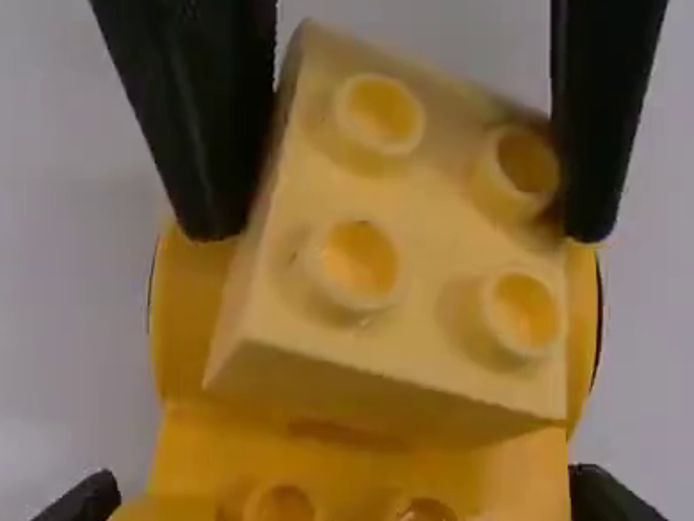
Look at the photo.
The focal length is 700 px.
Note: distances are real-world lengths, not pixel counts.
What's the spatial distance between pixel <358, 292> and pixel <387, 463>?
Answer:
2.6 centimeters
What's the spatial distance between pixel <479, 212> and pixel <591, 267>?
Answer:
2.2 centimeters
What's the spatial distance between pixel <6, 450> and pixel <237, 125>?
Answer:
7.0 centimeters
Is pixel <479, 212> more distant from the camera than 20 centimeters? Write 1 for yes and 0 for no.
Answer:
0
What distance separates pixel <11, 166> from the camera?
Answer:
13.4 centimeters
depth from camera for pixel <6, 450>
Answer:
10.7 centimeters
